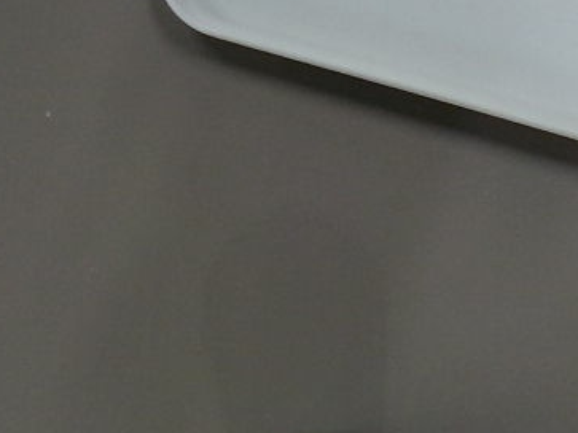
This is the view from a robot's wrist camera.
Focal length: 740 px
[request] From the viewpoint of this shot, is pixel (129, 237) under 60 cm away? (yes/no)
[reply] Yes.
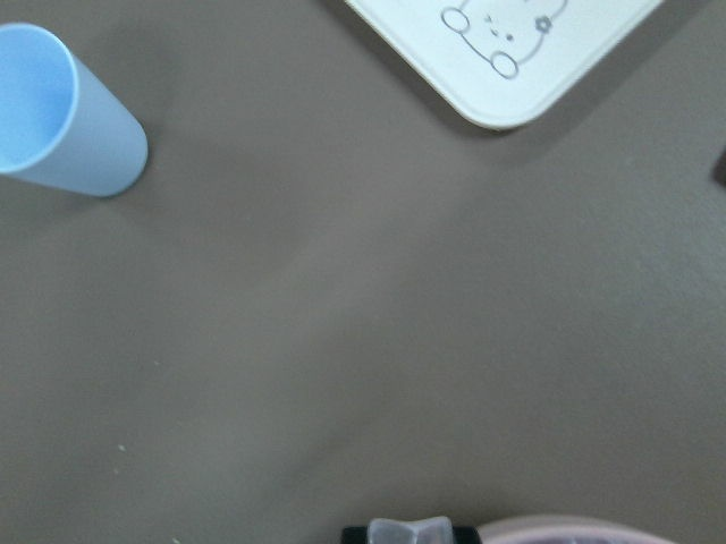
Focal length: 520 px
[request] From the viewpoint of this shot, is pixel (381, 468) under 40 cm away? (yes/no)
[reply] Yes.
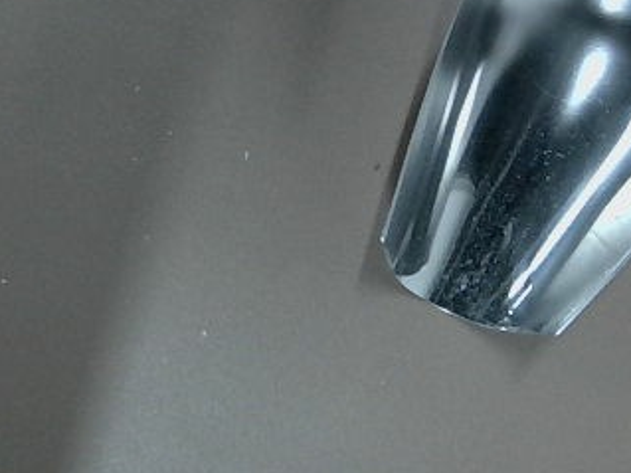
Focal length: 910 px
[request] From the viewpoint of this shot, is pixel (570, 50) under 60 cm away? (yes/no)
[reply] Yes.
